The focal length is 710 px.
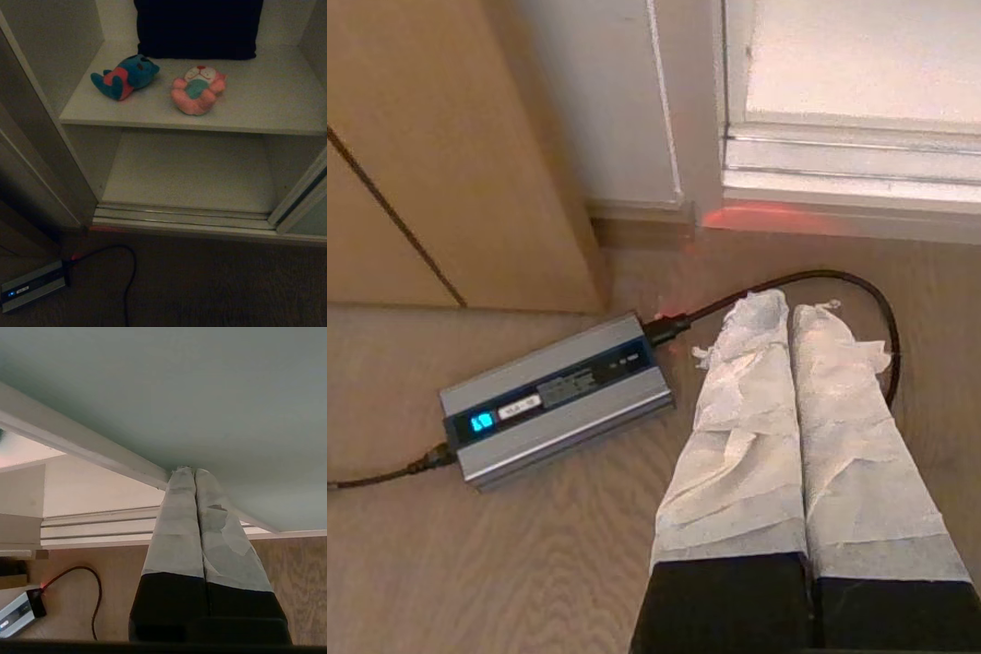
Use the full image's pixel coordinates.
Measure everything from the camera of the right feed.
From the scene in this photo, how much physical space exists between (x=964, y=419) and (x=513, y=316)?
527 mm

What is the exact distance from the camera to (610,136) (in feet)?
2.447

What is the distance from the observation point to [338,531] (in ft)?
2.522

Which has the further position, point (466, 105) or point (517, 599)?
point (517, 599)

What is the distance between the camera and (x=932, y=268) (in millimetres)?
817

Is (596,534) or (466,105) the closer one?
(466,105)

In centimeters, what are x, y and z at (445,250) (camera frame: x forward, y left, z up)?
(72.9, 20.6, 7.6)

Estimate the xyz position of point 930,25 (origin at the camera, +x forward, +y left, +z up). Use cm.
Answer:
(87.2, -34.8, 37.9)

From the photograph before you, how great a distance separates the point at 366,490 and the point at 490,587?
0.180 metres

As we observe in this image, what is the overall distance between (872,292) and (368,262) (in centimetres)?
55.4

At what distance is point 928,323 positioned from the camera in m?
0.785

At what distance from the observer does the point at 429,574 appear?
737 mm

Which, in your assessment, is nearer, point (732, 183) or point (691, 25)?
point (691, 25)

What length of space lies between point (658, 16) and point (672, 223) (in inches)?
11.27

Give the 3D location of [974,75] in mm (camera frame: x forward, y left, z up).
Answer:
(832, -389, 305)

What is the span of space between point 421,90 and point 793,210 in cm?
44.4

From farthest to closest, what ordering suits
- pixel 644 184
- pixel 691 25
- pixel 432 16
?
pixel 644 184
pixel 691 25
pixel 432 16

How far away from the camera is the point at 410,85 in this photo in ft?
1.728

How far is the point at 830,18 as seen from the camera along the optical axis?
89.2 centimetres

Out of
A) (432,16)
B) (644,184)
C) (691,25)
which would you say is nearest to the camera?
(432,16)

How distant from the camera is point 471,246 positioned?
0.720 m

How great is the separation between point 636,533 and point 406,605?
0.240m

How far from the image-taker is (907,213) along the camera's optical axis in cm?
80.2
